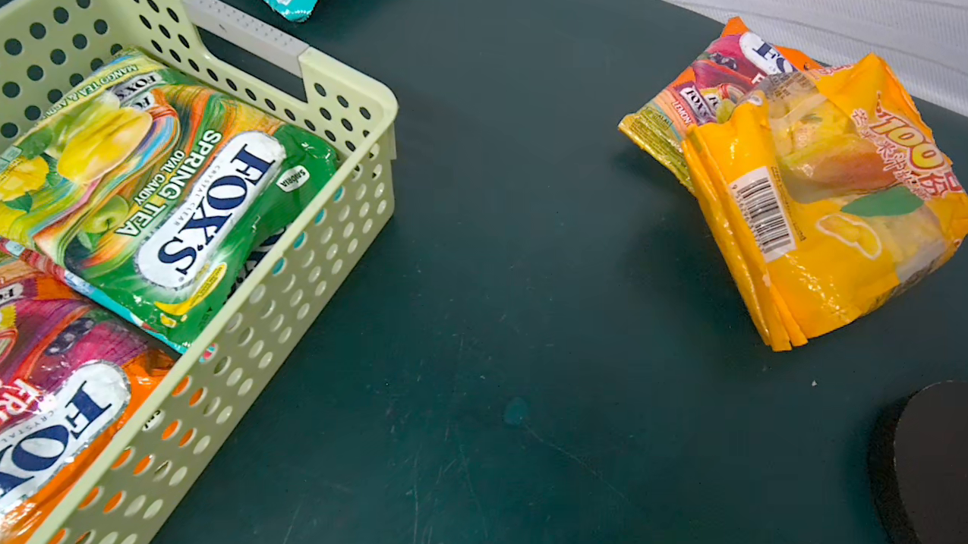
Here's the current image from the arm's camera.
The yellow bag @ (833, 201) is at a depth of 30.4 centimeters.
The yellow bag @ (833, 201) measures 15.9 centimeters across.
